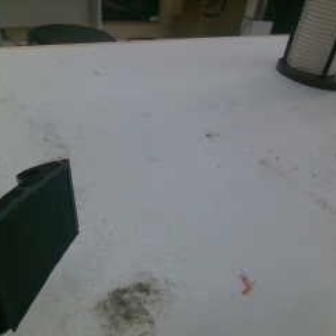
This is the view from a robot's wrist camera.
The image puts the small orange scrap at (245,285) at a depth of 14.2 centimeters.
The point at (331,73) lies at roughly 39.8 centimeters from the camera.
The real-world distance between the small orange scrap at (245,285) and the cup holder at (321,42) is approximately 35.6 centimeters.
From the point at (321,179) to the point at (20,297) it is 21.2 centimeters.
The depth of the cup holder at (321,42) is 37.5 centimeters.
